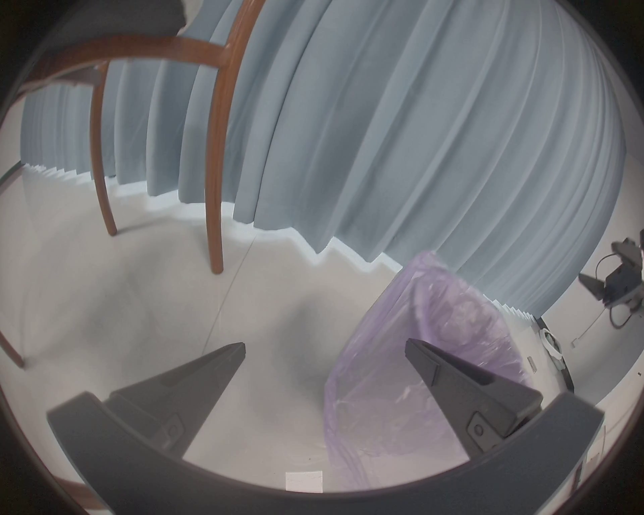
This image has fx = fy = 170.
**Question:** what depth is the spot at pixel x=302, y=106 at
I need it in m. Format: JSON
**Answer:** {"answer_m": 0.293}

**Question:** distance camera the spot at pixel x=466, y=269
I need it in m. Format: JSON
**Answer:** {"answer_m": 0.665}

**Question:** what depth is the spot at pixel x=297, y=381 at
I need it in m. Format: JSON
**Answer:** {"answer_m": 0.261}

